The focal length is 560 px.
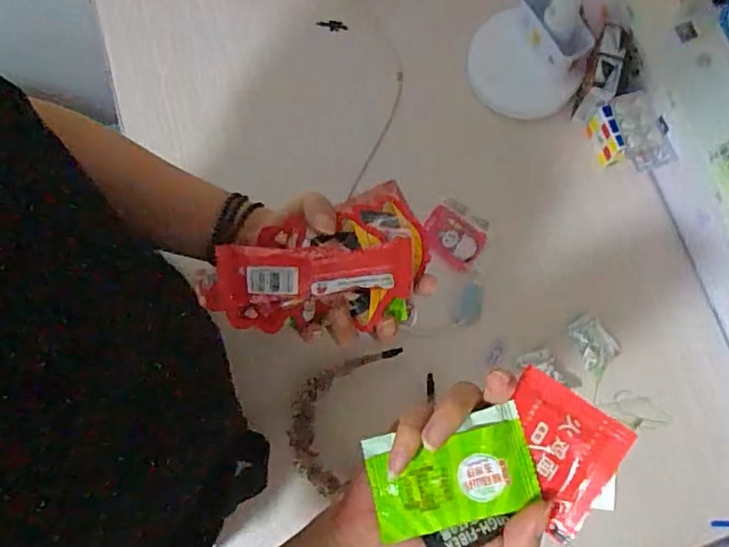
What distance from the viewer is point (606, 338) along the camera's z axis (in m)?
0.60

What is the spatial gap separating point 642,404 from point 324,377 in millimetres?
348

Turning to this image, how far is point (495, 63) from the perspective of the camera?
0.67 m

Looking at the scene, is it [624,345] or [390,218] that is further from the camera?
[624,345]

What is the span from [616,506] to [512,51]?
0.53 metres

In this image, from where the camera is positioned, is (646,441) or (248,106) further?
(248,106)

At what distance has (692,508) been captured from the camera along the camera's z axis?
1.834 ft

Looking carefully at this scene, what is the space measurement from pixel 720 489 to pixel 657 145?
372 mm

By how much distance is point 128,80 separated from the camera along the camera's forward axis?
2.480 ft

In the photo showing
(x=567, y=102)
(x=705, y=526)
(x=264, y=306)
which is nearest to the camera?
(x=264, y=306)

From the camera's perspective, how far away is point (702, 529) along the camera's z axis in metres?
0.55

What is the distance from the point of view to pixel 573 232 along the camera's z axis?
0.67 m

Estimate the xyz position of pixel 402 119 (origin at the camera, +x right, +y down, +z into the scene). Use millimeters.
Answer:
(56, -224, 806)

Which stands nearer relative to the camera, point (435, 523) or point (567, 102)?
point (435, 523)

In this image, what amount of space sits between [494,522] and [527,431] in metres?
0.05

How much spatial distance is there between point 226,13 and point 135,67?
140 mm

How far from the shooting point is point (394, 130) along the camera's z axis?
81.8 cm

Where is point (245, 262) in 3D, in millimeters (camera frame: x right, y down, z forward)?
(-72, -7, 347)

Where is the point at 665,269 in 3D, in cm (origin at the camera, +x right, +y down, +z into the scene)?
(34.7, -0.4, 62.0)

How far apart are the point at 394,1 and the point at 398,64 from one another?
8.2 cm

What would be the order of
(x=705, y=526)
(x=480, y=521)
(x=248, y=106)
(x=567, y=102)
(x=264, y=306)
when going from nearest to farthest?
1. (x=480, y=521)
2. (x=264, y=306)
3. (x=705, y=526)
4. (x=567, y=102)
5. (x=248, y=106)

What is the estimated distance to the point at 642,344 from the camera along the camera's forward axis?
60.8 cm

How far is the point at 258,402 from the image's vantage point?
1.951ft
